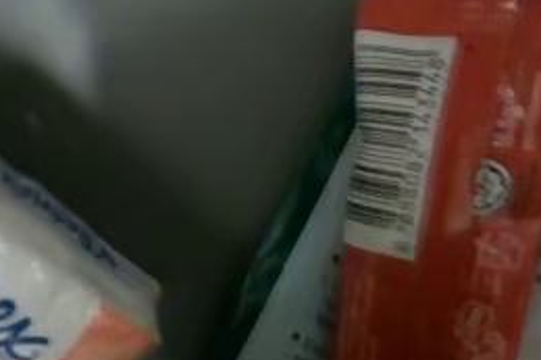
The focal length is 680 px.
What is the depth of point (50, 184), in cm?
11.3
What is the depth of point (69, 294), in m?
0.09
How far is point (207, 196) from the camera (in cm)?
11.4
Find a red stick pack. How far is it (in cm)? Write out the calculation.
Position in the image: (471, 50)
Edges: (347, 202), (540, 245)
Size in the image = √((540 - 347)² + (245 - 202)²) = 198 px
True size ≈ 2.9 cm
Depth = focal length × true size / size in the image = 680 × 2.9 / 198 = 10.0 cm
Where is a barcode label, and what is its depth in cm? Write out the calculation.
Position in the image: (402, 61)
Edges: (386, 253), (406, 35)
Size in the image = √((406 - 386)² + (253 - 35)²) = 219 px
True size ≈ 3.2 cm
Depth = focal length × true size / size in the image = 680 × 3.2 / 219 = 9.9 cm
